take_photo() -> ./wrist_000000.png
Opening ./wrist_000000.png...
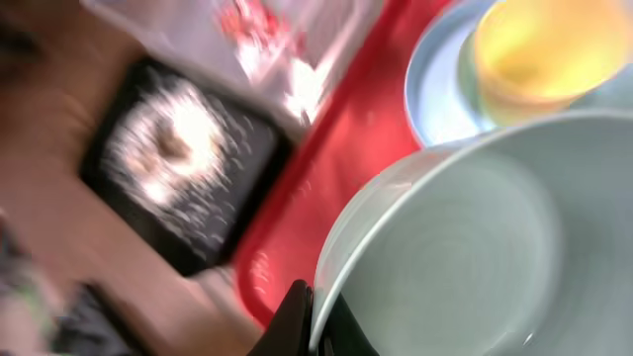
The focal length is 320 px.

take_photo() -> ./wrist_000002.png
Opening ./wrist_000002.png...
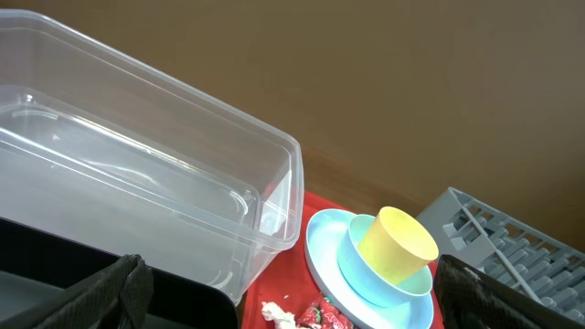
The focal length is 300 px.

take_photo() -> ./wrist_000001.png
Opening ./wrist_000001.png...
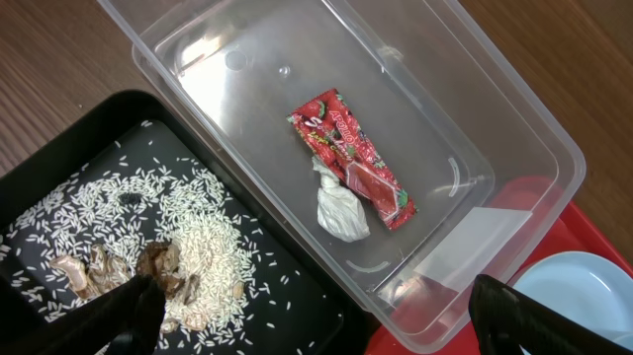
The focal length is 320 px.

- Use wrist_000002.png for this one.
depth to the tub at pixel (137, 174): 33.1 centimetres
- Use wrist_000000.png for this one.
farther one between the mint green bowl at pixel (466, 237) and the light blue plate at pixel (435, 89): the light blue plate
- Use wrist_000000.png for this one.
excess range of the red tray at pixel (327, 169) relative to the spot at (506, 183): 20.0 centimetres
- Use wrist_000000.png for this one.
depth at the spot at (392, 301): 12.8 centimetres
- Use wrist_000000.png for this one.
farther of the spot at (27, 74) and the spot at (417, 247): the spot at (27, 74)
